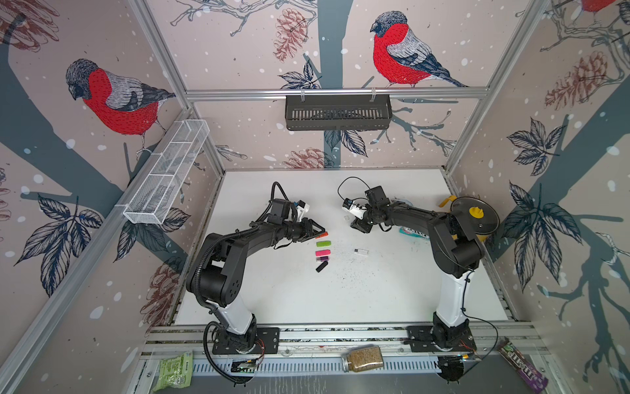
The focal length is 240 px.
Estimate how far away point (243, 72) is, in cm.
90.4
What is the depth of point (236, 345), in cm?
68.6
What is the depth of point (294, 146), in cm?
117.3
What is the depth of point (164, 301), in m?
0.84
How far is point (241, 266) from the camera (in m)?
0.50
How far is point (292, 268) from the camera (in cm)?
90.1
